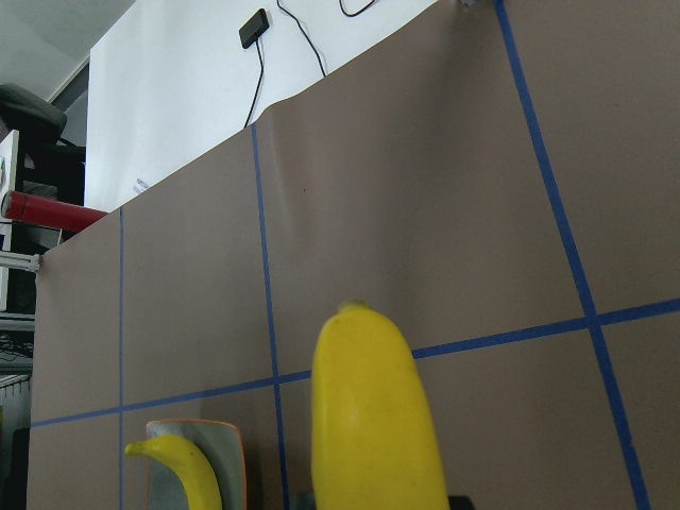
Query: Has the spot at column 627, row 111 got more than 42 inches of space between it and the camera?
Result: No.
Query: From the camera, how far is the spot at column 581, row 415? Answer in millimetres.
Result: 433
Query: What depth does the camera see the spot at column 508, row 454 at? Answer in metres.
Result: 0.47
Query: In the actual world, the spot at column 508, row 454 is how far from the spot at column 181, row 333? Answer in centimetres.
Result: 56
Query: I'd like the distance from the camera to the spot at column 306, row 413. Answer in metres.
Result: 0.63
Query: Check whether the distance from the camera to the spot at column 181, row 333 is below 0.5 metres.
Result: No.
